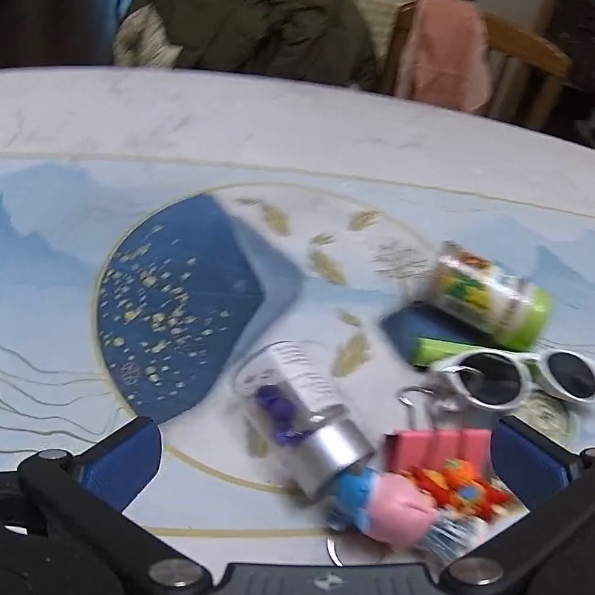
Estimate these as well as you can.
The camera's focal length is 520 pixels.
width across the silver lid @ (333,446)	21 mm
max dimension of the silver lid @ (333,446)	36 mm
